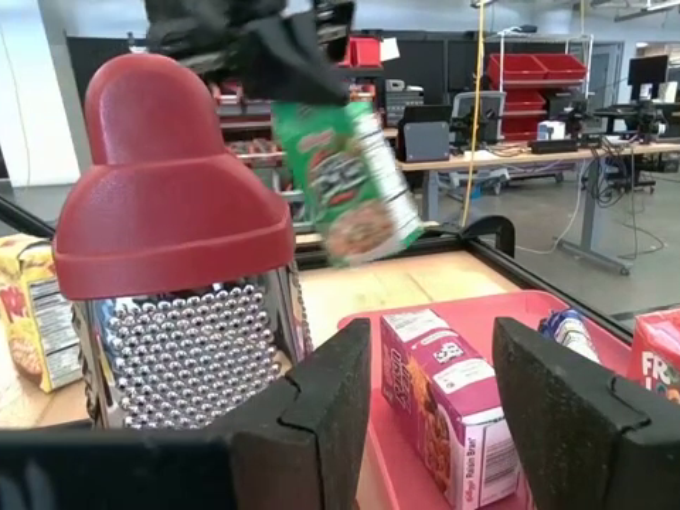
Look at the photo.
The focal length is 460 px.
From this vantage point, how far off is the green cereal box seen at (354, 179)? A rough figure will do.
=> approximately 33cm
how far away is the red-topped grater seen at (173, 269) from the camera in this shot
A rough figure will do.
=> approximately 15cm
If I drew a straight line from the surface at (51, 99) to the red-topped grater seen at (173, 269), how long would it be? A rough figure will do.
=> approximately 535cm
How far away from the viewer does the surface at (27, 240) sit? A rough figure will do.
=> approximately 43cm
Depth to the surface at (303, 183), please. A rough figure will do.
=> approximately 35cm
Estimate the distance between the camera and the surface at (51, 99). A rough figure will do.
=> approximately 456cm
How far from the surface at (303, 183) is the surface at (536, 333)? A rough figure will do.
=> approximately 28cm
